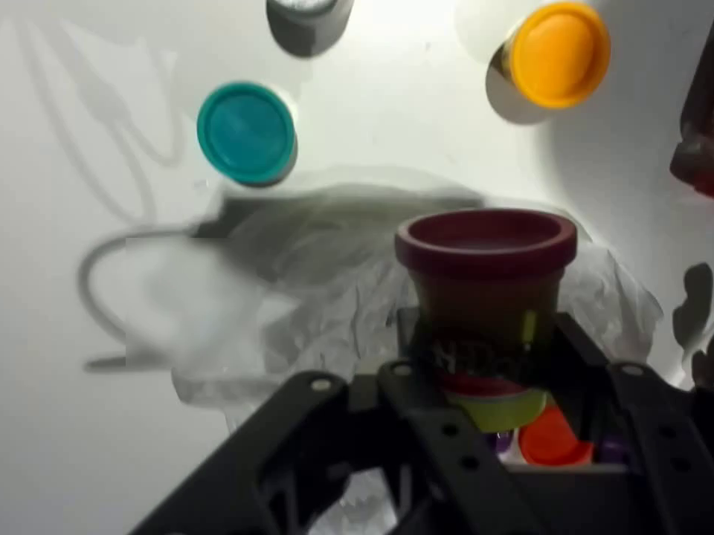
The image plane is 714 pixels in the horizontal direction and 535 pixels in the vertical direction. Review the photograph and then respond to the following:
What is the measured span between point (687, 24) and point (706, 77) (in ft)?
0.113

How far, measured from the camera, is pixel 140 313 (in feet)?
1.288

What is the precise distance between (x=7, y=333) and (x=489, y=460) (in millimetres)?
414

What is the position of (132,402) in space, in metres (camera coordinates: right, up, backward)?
(-0.168, -0.102, -0.420)

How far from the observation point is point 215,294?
0.385 m

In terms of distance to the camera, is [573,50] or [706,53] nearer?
[573,50]

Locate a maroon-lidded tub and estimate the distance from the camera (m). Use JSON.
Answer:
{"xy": [489, 278], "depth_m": 0.132}

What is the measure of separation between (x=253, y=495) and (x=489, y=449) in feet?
0.129

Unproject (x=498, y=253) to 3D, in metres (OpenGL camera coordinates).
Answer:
(0.034, 0.003, -0.131)

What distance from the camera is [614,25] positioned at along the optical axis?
319 mm

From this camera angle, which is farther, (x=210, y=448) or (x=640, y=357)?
(x=210, y=448)

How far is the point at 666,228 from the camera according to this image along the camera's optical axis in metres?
0.359

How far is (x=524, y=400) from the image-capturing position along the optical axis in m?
0.147

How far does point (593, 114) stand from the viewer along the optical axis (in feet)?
1.101

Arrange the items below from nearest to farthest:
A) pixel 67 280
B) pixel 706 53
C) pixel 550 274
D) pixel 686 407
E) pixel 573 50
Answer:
pixel 686 407 < pixel 550 274 < pixel 573 50 < pixel 706 53 < pixel 67 280

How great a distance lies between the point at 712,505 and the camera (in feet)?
0.242

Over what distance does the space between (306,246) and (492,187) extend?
4.98 inches

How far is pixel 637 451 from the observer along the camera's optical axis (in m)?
0.089
